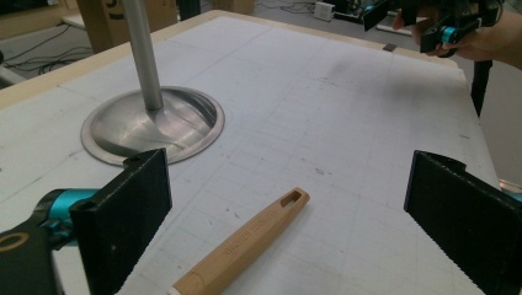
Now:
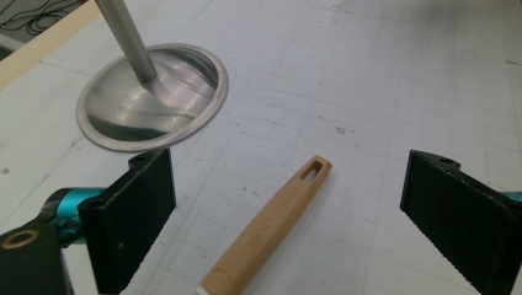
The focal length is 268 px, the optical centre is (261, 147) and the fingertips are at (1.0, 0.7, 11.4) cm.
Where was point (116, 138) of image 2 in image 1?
[114, 153]
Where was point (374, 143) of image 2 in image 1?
[349, 185]
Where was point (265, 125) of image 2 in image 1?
[253, 160]
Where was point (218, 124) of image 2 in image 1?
[210, 154]
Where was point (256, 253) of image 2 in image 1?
[232, 262]
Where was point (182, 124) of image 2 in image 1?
[176, 151]
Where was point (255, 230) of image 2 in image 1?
[233, 241]
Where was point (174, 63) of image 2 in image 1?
[177, 102]
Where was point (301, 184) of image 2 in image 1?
[280, 208]
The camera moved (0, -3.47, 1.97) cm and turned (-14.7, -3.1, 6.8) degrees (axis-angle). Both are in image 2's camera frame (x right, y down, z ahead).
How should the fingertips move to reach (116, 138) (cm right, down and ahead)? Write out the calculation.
Match in image 1: (114, 153)
Lens distortion: small
With the camera's turn undone = (114, 153) rotated by (14.7, 3.1, -6.8) degrees = (127, 101)
Parallax in y = 101 − 138 = -37 px
Pixels from centre = 101 − 147 = -46 px
Depth = (focal length × move down − pixels from centre × move ahead) ÷ parallax = (268 × (-3.47) − (-46) × 1.97) ÷ (-37) = (-929.96 − (-90.62)) ÷ (-37) = -839.34 ÷ (-37) = 22.7 cm
Right of the camera = (x − centre x) × depth ÷ focal length = (116 − 261) × 22.7 ÷ 268 = -12.3 cm
Down from the camera = (y − centre y) × depth ÷ focal length = (138 − 147) × 22.7 ÷ 268 = -0.8 cm
Offset = (right, down, depth) − fingertips = (-12.3, -0.8, 22.7) − (1.0, 0.7, 11.4) = (-13.3, -1.5, 11.3) cm
Between the fingers? no
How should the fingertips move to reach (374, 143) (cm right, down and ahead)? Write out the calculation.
Match in image 1: (349, 185)
Lens distortion: small
With the camera's turn undone = (349, 185) rotated by (14.7, 3.1, -6.8) degrees = (365, 104)
Parallax in y = 104 − 143 = -39 px
Pixels from centre = 104 − 147 = -43 px
Depth = (focal length × move down − pixels from centre × move ahead) ÷ parallax = (268 × (-3.47) − (-43) × 1.97) ÷ (-39) = (-929.96 − (-84.71)) ÷ (-39) = -845.25 ÷ (-39) = 21.7 cm
Right of the camera = (x − centre x) × depth ÷ focal length = (374 − 261) × 21.7 ÷ 268 = 9.1 cm
Down from the camera = (y − centre y) × depth ÷ focal length = (143 − 147) × 21.7 ÷ 268 = -0.3 cm
Offset = (right, down, depth) − fingertips = (9.1, -0.3, 21.7) − (1.0, 0.7, 11.4) = (8.1, -1.0, 10.3) cm
Between the fingers? no
